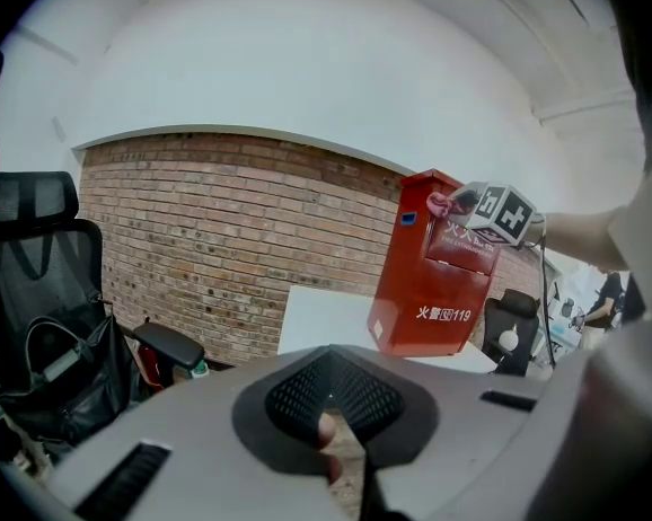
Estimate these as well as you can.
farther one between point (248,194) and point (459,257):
Point (248,194)
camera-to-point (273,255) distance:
84.9 centimetres
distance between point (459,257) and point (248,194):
89.6 centimetres
